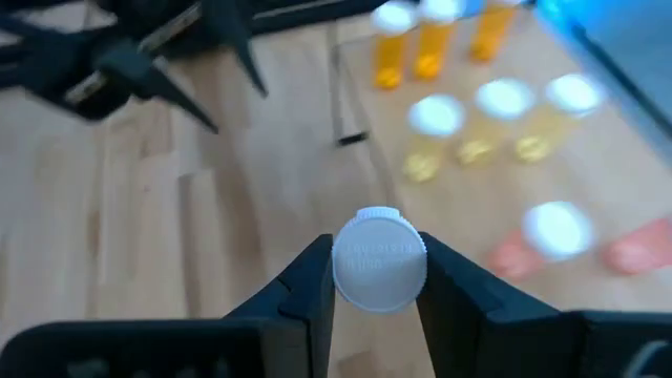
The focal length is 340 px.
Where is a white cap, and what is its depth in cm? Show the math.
Location: (379, 251)
Opposite edges: (379, 207), (379, 312)
Apparent size = 312 - 207 = 105 px
Actual size ≈ 2.7 cm
Depth = focal length · actual size / apparent size = 340 · 2.7 / 105 = 8.7 cm
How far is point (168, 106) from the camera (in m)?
0.466
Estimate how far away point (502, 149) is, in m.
0.257
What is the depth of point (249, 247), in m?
0.373
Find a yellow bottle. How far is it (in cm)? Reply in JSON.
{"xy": [437, 113], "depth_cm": 19.1}
